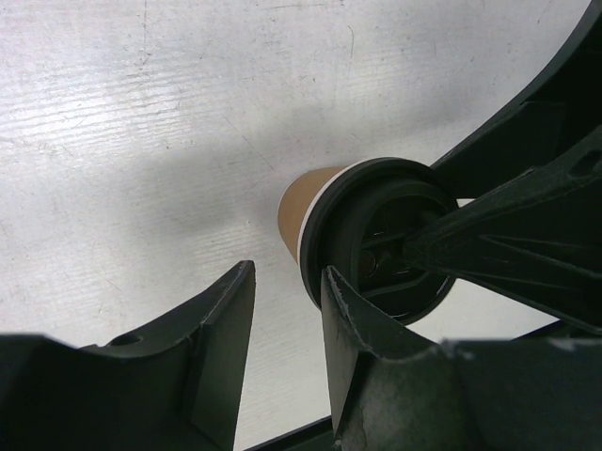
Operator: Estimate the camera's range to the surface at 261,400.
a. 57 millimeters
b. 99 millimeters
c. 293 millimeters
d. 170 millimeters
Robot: c.
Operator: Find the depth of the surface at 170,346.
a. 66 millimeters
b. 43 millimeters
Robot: a.
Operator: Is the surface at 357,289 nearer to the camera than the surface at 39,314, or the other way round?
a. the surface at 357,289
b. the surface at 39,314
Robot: a.
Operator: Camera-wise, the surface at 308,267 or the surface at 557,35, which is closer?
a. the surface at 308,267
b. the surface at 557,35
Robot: a.
